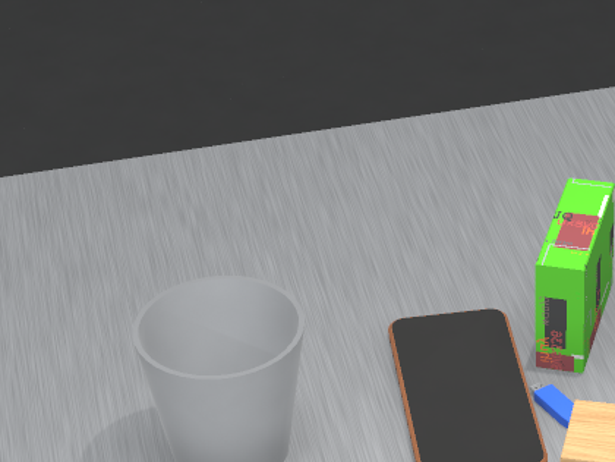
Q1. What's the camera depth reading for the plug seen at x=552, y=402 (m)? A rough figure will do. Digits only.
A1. 1.2

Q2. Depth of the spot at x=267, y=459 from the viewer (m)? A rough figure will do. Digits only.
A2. 1.2

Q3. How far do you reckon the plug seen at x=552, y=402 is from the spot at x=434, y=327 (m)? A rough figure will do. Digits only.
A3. 0.1

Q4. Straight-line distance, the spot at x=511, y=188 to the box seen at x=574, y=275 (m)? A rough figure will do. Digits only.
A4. 0.2

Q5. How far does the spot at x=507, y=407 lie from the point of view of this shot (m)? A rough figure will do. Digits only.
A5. 1.2

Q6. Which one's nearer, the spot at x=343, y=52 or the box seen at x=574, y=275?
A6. box seen at x=574, y=275

